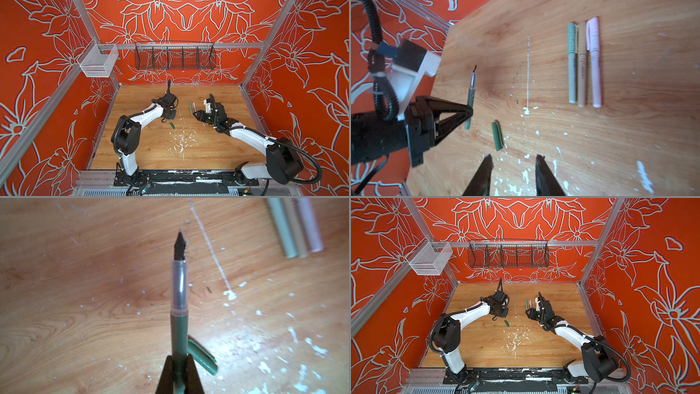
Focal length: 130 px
### Under 10 centimeters from my fingertips to the matching cap at [497, 136]? True or false?
False

